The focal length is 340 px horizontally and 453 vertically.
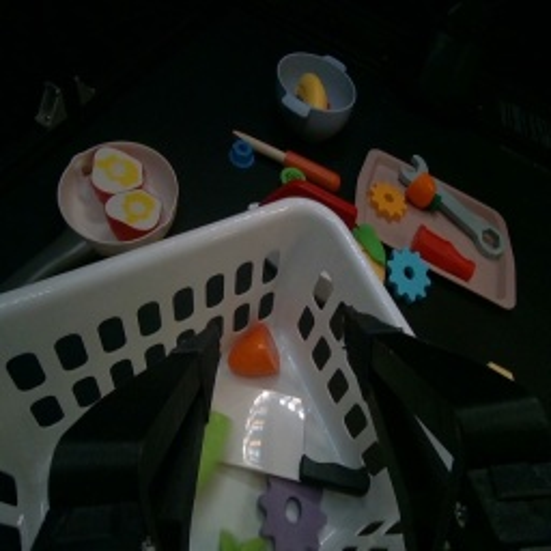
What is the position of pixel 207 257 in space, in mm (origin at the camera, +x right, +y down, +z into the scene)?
(-53, -12, 259)

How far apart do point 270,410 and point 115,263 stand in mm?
181

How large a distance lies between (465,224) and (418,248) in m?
0.12

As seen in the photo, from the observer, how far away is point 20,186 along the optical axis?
0.42 meters

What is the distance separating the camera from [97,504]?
6.9 centimetres

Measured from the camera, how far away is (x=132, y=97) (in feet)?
1.76

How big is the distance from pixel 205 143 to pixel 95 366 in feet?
1.11

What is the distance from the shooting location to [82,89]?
501 millimetres

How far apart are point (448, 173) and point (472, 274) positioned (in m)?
0.20

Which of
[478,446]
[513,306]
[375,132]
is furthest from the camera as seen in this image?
[375,132]

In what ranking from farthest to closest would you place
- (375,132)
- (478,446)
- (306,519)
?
(375,132) → (306,519) → (478,446)

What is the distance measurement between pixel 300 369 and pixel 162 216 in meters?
0.22

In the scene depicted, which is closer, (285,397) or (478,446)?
(478,446)

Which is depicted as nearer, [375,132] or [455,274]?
[455,274]

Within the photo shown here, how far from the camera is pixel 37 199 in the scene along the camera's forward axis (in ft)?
1.38

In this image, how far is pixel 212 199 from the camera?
0.47m

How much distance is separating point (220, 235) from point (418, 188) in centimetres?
39.1

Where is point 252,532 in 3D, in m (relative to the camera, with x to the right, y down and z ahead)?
(-0.020, 0.164, 0.287)

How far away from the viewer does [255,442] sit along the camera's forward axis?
1.028ft

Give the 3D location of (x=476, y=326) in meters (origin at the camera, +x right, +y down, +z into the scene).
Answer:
(0.273, 0.049, 0.457)

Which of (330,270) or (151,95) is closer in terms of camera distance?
(330,270)

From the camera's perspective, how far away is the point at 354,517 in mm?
299

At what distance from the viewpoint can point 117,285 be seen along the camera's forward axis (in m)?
0.23
